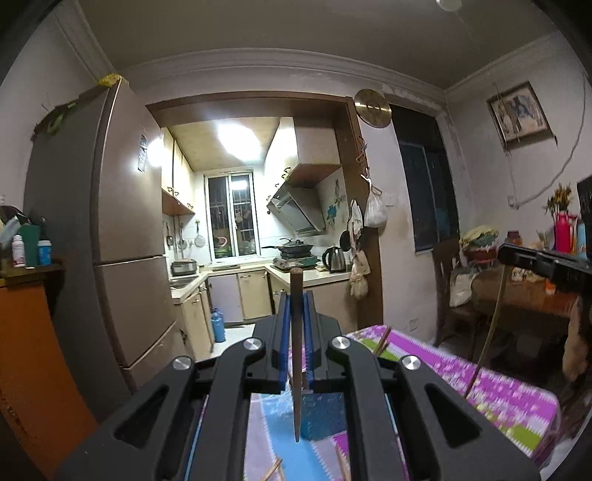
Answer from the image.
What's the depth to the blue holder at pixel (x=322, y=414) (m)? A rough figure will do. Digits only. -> 0.3
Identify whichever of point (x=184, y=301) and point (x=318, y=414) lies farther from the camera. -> point (x=184, y=301)
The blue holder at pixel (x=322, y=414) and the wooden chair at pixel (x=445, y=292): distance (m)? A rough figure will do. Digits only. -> 1.7
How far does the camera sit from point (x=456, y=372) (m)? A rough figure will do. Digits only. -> 0.4
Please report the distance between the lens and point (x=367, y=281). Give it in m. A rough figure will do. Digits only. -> 1.6
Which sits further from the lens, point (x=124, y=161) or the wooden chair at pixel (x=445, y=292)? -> wooden chair at pixel (x=445, y=292)
